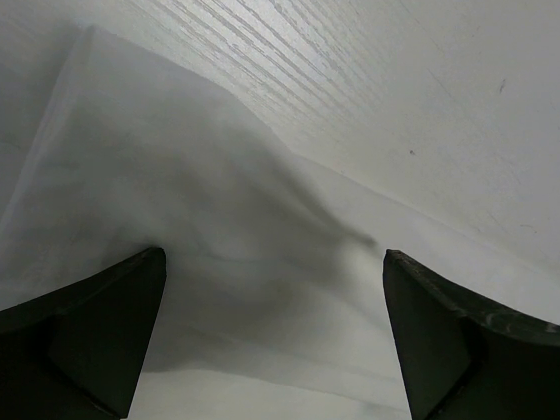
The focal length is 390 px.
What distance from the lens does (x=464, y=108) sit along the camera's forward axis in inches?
6.78

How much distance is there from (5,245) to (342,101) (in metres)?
0.130

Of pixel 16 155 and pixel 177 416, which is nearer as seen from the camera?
pixel 16 155

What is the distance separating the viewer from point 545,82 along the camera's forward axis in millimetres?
182

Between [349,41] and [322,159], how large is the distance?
0.148 ft

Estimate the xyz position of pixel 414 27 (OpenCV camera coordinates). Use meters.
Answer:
(0.052, -0.070, 0.150)

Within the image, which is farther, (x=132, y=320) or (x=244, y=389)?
(x=244, y=389)

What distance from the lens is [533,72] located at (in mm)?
177

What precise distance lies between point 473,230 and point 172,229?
153mm

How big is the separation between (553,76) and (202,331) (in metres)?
0.201

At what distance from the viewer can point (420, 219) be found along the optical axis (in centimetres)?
18.9

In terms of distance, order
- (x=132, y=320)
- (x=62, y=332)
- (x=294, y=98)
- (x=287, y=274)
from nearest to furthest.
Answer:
(x=62, y=332), (x=132, y=320), (x=294, y=98), (x=287, y=274)

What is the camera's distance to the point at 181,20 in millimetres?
124

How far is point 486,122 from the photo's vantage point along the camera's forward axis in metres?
0.179

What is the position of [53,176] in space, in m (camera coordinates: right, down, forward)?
(-0.074, -0.011, 0.129)

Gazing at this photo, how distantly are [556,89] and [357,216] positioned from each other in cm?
11.6

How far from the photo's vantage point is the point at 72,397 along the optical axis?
3.48 inches

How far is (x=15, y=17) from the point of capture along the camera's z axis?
4.35 inches

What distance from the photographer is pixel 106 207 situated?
0.138 m

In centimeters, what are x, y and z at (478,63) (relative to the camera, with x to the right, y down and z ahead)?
(8.5, -6.2, 16.5)

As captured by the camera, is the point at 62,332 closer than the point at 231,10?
Yes

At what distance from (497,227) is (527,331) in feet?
0.514

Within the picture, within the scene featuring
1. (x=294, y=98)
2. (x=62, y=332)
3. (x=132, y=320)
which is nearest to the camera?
(x=62, y=332)
